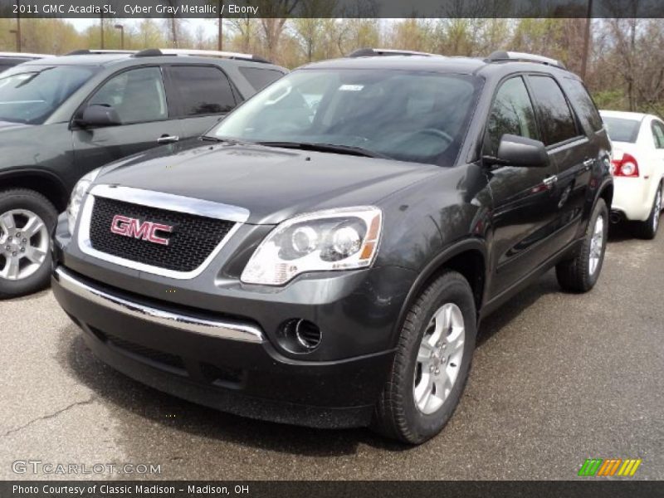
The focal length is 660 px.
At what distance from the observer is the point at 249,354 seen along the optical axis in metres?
2.60

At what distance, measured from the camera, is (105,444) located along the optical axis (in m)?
3.01

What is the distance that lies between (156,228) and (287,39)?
3484cm

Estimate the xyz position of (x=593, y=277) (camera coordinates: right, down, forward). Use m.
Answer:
(2.31, 0.25, 5.82)

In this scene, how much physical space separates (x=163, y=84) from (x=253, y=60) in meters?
1.62

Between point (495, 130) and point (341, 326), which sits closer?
point (341, 326)

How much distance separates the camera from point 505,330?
477cm

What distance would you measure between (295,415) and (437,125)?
1.83 metres

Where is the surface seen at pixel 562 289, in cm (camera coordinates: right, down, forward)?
(205, 36, 584)

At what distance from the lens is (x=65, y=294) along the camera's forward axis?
10.5 feet

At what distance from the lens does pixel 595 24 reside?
28.2 meters

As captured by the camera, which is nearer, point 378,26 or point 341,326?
point 341,326

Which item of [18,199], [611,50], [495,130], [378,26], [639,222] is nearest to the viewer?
[495,130]

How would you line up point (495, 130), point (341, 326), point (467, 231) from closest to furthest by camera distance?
point (341, 326)
point (467, 231)
point (495, 130)

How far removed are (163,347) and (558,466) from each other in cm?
187

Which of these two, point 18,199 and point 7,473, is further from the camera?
point 18,199

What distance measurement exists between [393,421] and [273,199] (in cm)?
111

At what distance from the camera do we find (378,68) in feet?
13.8

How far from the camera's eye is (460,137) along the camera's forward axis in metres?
3.56

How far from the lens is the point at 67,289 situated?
3141mm

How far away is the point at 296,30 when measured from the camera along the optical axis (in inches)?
1403

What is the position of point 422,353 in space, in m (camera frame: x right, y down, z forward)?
(0.42, 0.49, 3.06)

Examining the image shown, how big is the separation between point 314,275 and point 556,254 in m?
2.79
